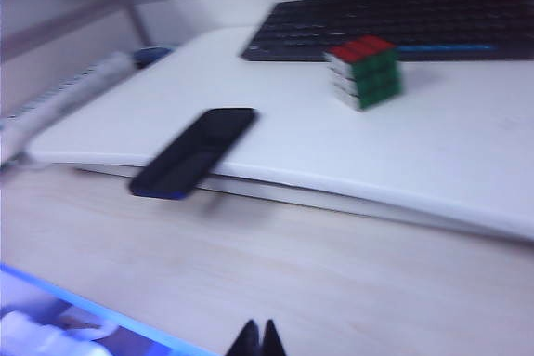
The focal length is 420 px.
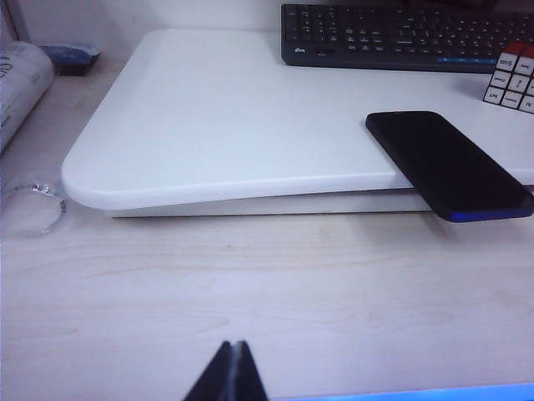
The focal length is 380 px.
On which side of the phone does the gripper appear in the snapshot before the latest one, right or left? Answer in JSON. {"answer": "right"}
